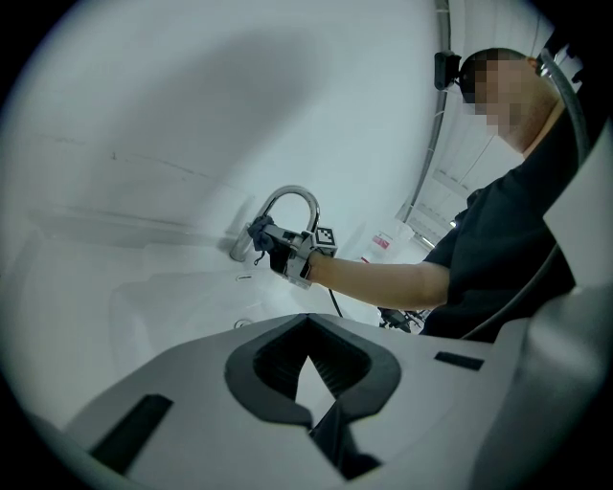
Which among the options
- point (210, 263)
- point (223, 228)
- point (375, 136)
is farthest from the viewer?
point (375, 136)

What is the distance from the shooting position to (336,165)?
1.785ft

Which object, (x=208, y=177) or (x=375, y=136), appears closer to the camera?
(x=208, y=177)

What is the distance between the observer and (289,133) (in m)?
0.34

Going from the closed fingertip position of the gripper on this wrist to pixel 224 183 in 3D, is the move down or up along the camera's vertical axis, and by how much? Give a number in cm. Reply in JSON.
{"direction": "up", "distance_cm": 19.7}

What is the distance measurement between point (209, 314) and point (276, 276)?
0.840ft

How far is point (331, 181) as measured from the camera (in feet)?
1.93

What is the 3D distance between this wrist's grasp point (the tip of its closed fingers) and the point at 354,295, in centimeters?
23.9

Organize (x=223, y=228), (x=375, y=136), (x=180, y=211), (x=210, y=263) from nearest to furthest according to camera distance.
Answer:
(x=180, y=211) → (x=210, y=263) → (x=223, y=228) → (x=375, y=136)

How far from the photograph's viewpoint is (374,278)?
0.30 m

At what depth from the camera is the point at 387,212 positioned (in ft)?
5.96

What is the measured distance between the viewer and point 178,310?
19.6cm

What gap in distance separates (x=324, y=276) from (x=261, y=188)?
0.29m

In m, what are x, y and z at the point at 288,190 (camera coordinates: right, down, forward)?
(-0.044, -0.124, 0.332)

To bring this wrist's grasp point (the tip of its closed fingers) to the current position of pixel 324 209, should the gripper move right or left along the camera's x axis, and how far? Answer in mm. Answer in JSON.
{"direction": "right", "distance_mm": 73}

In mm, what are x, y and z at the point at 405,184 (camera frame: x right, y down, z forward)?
(1350, -809, 1698)

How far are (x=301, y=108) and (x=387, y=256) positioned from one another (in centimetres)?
110.6

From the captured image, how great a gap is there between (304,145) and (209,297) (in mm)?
469

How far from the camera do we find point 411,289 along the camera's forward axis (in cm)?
27.4

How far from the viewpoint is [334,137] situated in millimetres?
441

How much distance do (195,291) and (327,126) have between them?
57.5 centimetres

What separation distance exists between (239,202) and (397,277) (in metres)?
0.43

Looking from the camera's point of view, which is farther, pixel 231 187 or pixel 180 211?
pixel 231 187

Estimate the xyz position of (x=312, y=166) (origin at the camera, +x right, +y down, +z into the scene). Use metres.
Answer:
(0.019, -0.265, 0.466)

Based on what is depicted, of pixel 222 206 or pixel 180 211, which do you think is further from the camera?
pixel 222 206

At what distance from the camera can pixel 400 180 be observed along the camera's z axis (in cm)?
139.8

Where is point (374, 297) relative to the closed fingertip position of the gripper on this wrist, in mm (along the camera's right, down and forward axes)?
(144, 69, 189)
